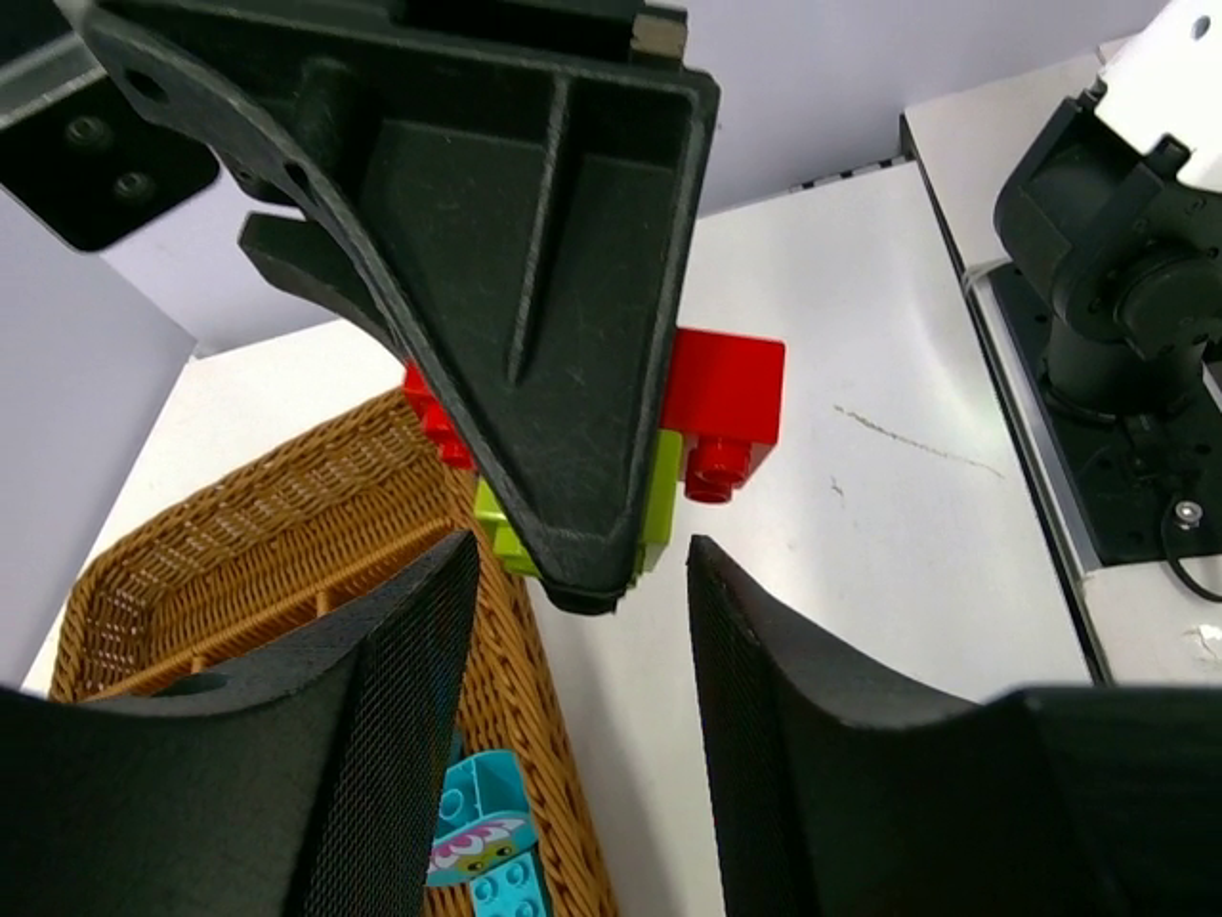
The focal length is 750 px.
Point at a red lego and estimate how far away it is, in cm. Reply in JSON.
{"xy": [728, 377], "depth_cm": 12.9}
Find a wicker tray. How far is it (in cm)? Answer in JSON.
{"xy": [308, 526], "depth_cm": 52.9}
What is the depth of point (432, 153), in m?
0.126
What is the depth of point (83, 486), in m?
0.632
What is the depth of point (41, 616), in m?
0.580
